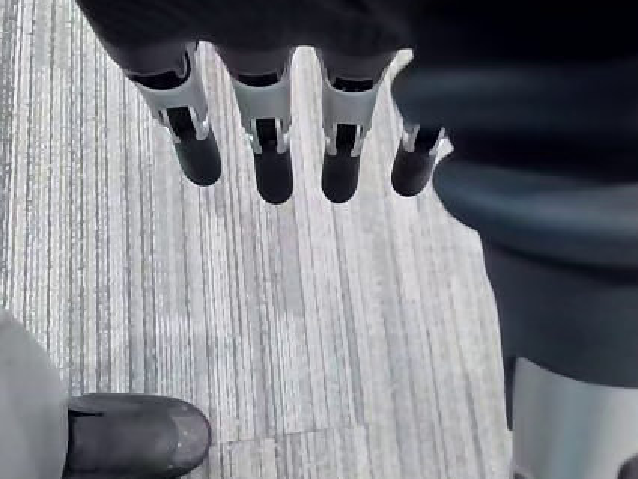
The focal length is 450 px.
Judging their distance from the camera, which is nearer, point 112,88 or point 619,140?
point 619,140

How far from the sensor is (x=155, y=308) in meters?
0.398

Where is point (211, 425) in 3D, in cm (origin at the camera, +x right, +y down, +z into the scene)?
(-8.9, 15.6, 38.4)

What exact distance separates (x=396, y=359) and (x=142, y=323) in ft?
0.781

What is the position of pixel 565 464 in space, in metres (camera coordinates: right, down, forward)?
(0.043, 0.039, 0.074)

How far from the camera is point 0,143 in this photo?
39.8 centimetres

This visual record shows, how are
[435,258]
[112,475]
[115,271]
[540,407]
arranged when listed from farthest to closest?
[435,258]
[115,271]
[112,475]
[540,407]

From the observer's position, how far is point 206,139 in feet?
0.486

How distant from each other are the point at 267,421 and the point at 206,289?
12.7cm

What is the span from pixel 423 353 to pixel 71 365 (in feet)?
1.033

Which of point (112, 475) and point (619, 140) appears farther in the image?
point (112, 475)

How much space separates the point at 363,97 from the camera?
113 millimetres

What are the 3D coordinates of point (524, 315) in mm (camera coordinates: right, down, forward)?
(31, 11, 66)

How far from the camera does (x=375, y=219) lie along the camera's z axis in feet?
1.610

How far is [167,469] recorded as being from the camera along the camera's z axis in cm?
33.9

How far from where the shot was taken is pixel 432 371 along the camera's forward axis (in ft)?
1.509

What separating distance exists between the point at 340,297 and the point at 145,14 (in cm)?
39.9

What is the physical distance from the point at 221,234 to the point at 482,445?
0.342 m

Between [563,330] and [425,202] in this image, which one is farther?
[425,202]

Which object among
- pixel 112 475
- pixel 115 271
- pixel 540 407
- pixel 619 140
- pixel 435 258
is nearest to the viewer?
pixel 619 140

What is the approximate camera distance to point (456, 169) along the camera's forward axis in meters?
0.064

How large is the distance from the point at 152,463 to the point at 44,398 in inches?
5.96

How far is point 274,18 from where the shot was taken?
0.208 feet
